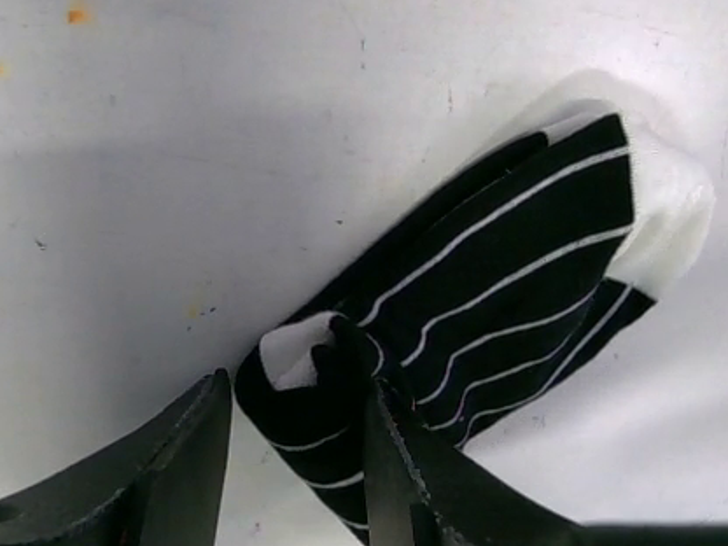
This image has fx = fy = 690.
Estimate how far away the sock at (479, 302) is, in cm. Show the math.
Actual size ≈ 11.7 cm
Edge pixels: (289, 463), (665, 146)
Apparent size = √((665 − 289)² + (463 − 146)²) = 492 px
Distance from the camera = focal length × actual size / apparent size = 690 × 11.7 / 492 = 16.4 cm
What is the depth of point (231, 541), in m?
0.184
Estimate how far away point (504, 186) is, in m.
0.149
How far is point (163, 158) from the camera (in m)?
0.118
